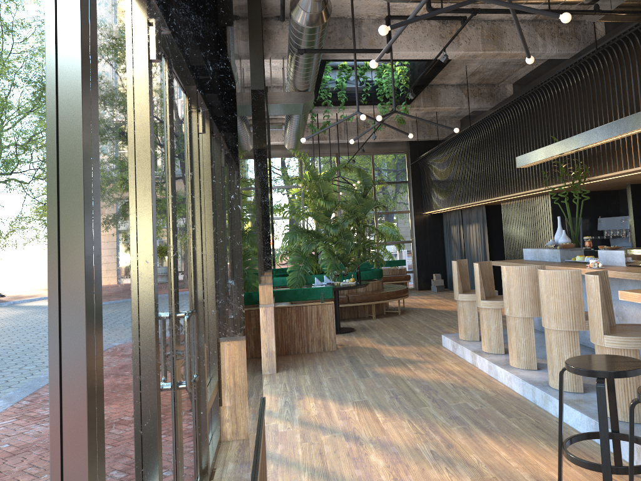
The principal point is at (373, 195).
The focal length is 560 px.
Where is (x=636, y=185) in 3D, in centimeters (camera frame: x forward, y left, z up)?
(811, -384, 16)

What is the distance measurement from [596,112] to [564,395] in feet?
12.4

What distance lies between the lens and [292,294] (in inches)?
291

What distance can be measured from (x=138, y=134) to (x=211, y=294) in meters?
0.47

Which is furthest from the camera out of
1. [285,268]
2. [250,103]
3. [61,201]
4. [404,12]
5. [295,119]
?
[285,268]

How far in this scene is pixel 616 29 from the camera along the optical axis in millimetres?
7159

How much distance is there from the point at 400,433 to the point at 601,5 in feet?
13.3

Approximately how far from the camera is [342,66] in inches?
406

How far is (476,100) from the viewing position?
1124cm

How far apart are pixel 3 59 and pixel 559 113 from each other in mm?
7338

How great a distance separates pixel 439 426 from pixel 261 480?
8.29 ft

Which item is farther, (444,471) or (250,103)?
(444,471)

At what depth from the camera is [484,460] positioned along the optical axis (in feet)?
11.7

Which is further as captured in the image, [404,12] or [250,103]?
[404,12]

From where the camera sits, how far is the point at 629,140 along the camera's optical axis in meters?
6.20

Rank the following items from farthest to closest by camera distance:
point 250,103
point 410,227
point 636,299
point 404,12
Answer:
point 410,227 > point 404,12 > point 636,299 > point 250,103

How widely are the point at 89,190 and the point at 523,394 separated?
14.3 feet

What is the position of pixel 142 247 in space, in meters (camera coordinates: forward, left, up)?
(1.48, 0.61, -0.14)

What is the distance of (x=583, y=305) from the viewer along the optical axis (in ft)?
14.4

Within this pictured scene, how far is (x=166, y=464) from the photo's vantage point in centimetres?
144

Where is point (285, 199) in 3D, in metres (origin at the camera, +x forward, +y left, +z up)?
(14.65, 2.31, -0.09)

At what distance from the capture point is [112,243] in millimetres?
1469

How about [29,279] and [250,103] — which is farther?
[250,103]
